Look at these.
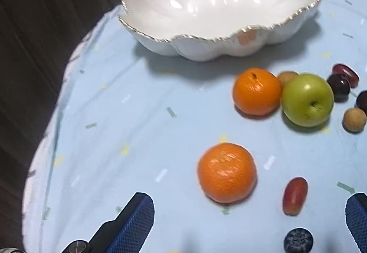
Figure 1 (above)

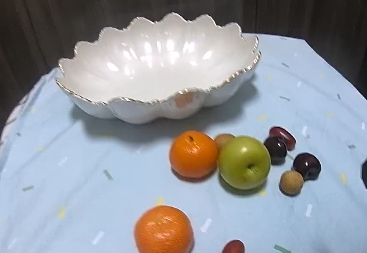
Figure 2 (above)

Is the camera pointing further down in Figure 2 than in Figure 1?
No.
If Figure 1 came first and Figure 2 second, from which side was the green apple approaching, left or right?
Right.
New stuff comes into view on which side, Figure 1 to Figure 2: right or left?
Right.
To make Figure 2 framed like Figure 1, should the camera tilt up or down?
Down.
